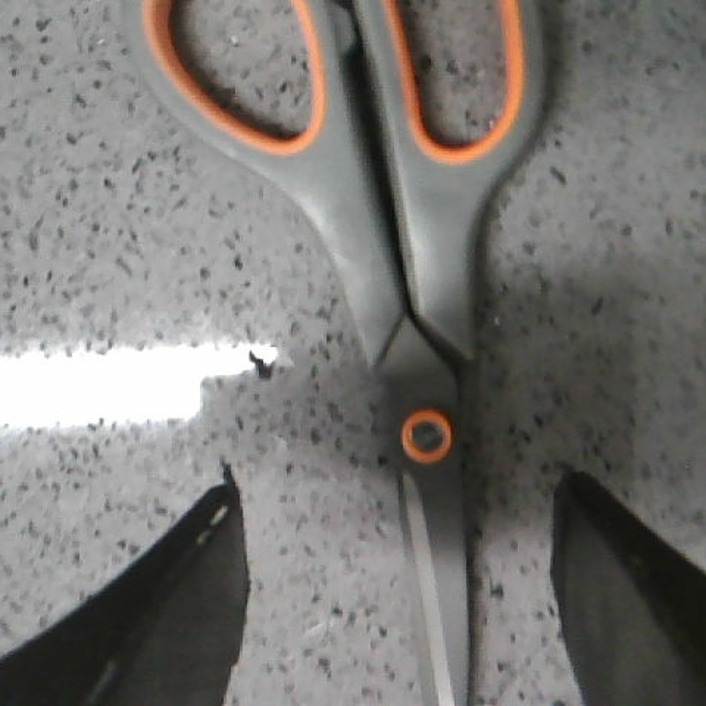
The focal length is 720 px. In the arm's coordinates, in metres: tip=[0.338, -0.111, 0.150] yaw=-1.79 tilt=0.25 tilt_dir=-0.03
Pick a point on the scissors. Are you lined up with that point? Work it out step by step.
Scissors: at (402, 261)
Spot straight below the gripper: (407, 467)
Error right in the picture ≈ 0.000 m
Error up in the picture ≈ 0.044 m
Picture right, in the arm's axes = (cos(yaw), sin(yaw)) = (cos(-1.79), sin(-1.79)) = (-0.217, -0.976)
Picture up, in the arm's axes = (-sin(yaw), cos(yaw)) = (0.976, -0.217)
Move = error right * picture right + error up * picture up = 0.000 * (-0.217, -0.976) + 0.044 * (0.976, -0.217) = (0.043, -0.010) m
Target = tip + move = (0.338, -0.111) + (0.043, -0.010) = (0.381, -0.121) m
Length of the move = sqrt(0.043^2 + (-0.010)^2) = 0.044 m
Lined up (within 0.02 m)? 0.044 >= 0.02, so no
